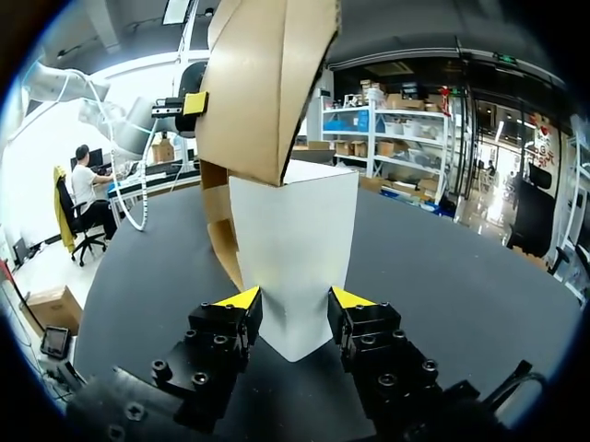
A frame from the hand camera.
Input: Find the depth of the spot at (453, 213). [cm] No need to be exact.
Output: Roughly 180 cm.
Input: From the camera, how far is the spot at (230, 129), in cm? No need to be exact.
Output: Somewhere near 10 cm.
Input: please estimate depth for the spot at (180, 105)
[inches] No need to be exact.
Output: Its depth is about 8 in.
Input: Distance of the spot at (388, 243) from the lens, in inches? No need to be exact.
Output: It's about 11 in away.
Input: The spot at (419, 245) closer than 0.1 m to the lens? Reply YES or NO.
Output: NO
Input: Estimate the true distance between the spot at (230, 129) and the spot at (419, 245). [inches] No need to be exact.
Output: That's roughly 12 in.
